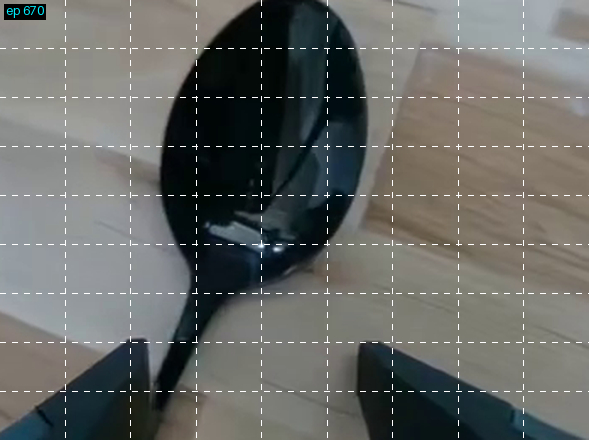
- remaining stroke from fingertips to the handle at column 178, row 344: 7 mm
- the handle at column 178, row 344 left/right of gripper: Left
